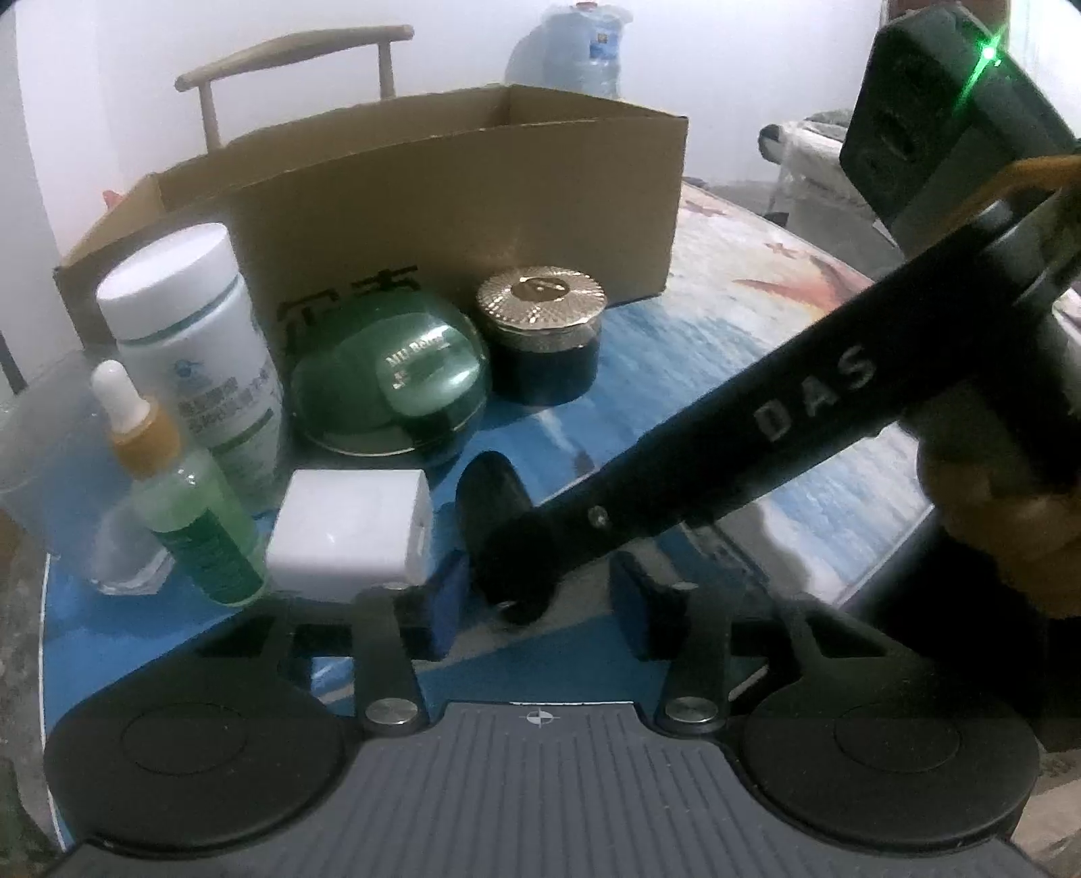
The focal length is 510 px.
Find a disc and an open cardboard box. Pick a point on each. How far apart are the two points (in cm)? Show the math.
Disc: pixel (490, 504), depth ≈ 15.5 cm
Open cardboard box: pixel (417, 196), depth ≈ 19.2 cm
Offset in the image plane ≈ 12.8 cm
Depth offset = 19.2 − 15.5 = 3.7 cm
Total distance = √(offset in the image plane² + depth offset²) = √(12.8² + 3.7²) = 13.3 cm
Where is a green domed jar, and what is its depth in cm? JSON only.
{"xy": [392, 379], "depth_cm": 16.6}
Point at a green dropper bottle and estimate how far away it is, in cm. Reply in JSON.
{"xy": [196, 514], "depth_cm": 12.9}
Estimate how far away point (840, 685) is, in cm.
6.1
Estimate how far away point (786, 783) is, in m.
0.045
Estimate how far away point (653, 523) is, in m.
0.110
